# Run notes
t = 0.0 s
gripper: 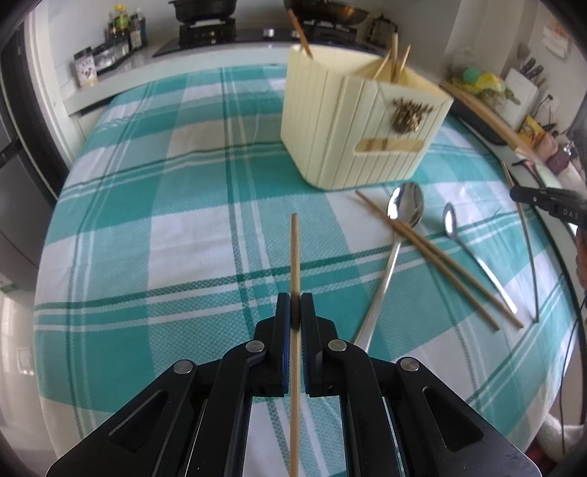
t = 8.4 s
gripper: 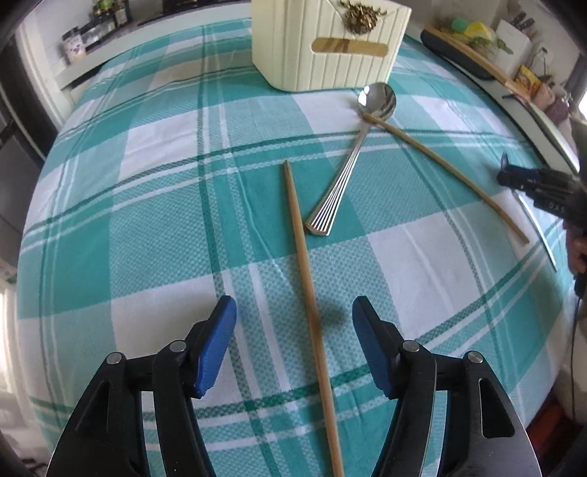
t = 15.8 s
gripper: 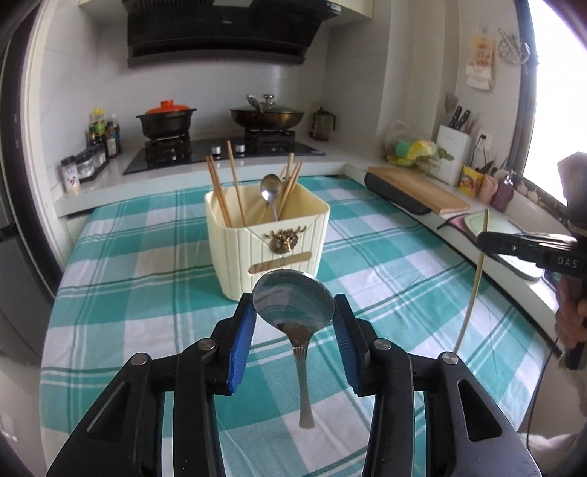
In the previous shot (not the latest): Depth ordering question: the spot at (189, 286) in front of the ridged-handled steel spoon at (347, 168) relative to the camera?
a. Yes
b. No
a.
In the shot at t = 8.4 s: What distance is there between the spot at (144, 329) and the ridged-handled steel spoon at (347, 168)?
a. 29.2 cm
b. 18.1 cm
b.
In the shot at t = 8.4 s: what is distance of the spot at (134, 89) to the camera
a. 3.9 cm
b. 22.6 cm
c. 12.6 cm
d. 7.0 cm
b.
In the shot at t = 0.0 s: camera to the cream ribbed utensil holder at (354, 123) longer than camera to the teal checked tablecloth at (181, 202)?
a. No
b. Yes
a.
